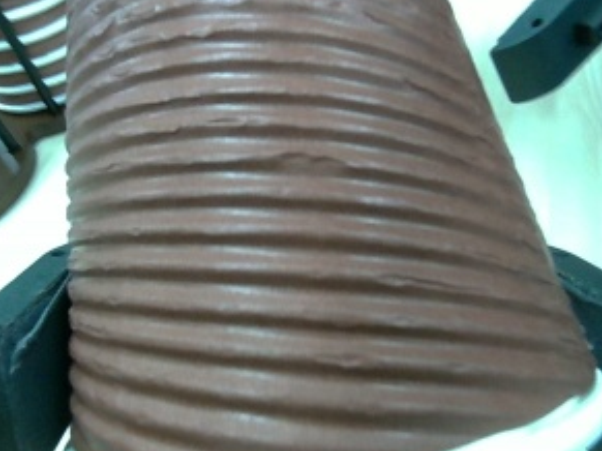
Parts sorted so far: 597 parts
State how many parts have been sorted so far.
597 parts
I need to know: is the spot at [584, 170] nearer the camera than the spot at [296, 71] is?
no
Is the spot at [303, 234] less than 40 mm away from where the picture was taken?
no
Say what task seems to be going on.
A gripper seems to be grasping or moving in on a brown ridged object.
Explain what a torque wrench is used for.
A torque wrench is used to tighten bolts or nuts to a specific torque.
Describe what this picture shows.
A close-up of a brown object with horizontal ridges fills most of the view, with dark gripper-like parts at the edges and a pale surface behind.
Give me the range from the camera to the spot at [452, 44]. I need it in millimeters. Answer in a sentence.
I'd estimate 68 mm.
In this picture, how far from the camera is the spot at [416, 292]? I need it in millimeters. Answer in a sentence.
The camera is 51 mm from the spot at [416, 292].
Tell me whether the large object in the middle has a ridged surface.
Yes, its surface is covered in ridges.
